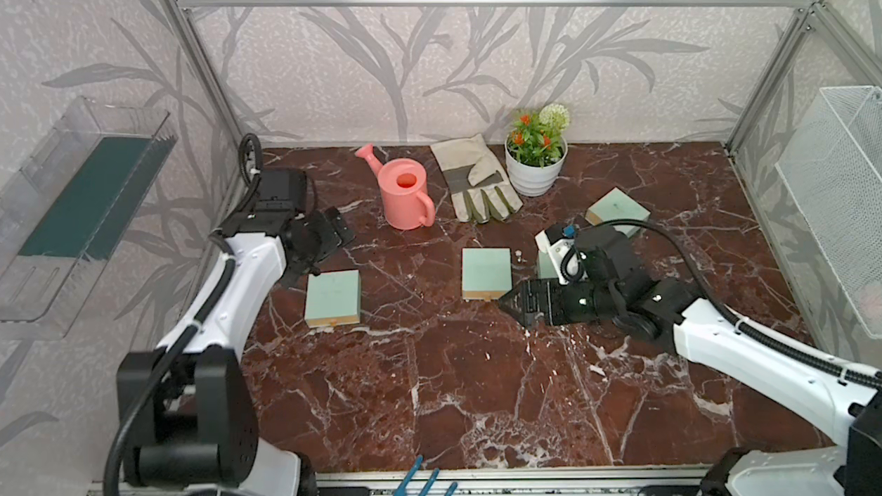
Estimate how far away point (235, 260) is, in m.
0.563
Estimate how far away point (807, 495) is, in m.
0.537
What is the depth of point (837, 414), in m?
0.443
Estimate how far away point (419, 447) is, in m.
0.814
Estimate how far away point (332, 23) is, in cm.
102.7
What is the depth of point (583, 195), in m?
1.145
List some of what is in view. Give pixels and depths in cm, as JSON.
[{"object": "potted plant white pot", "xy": [535, 146], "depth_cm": 102.3}, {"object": "grey work gloves", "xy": [481, 188], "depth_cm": 113.9}, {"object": "pink watering can", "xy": [407, 205], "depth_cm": 102.6}]
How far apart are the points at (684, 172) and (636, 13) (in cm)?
38.5
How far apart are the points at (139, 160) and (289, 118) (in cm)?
52.5
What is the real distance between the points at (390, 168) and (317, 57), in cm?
29.1
